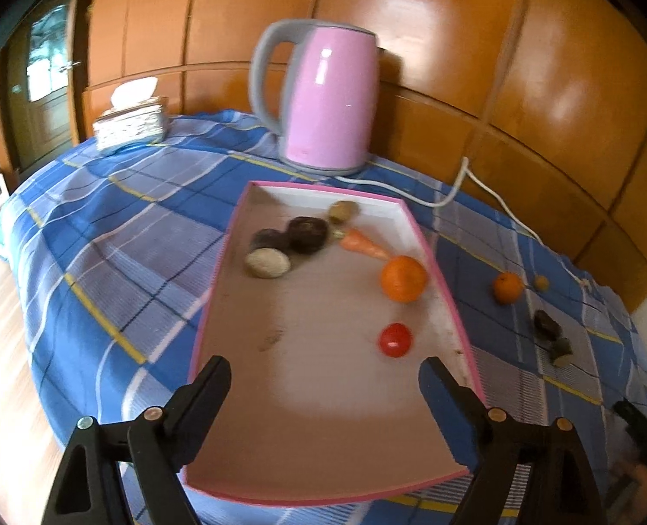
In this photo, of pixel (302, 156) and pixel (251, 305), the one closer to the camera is pixel (251, 305).
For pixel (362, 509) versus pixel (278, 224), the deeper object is pixel (278, 224).
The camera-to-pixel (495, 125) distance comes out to 39 cm.
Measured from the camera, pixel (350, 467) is 13 cm away.
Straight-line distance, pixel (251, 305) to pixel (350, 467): 14 cm.
